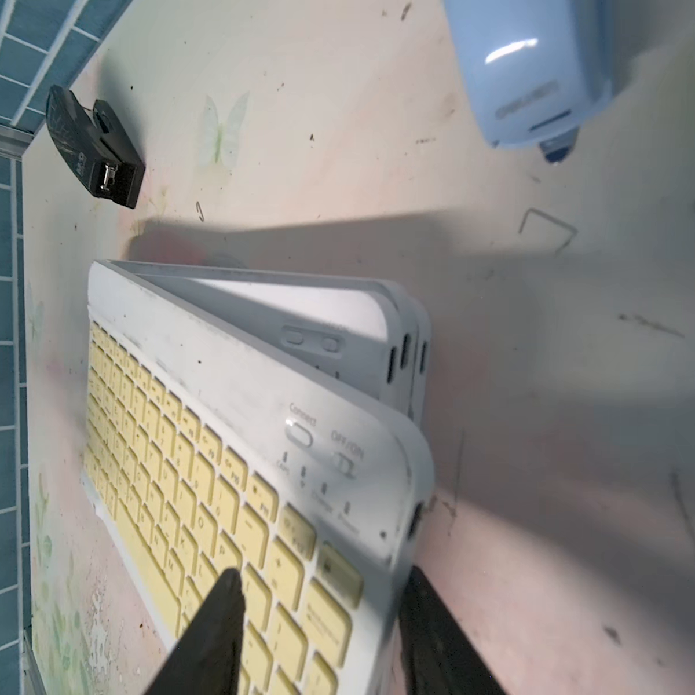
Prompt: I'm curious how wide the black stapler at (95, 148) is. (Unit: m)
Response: 0.046

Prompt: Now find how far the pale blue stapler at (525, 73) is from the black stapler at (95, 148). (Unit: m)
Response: 0.261

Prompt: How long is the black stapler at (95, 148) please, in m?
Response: 0.102

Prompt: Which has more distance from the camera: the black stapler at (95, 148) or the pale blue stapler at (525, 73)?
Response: black stapler

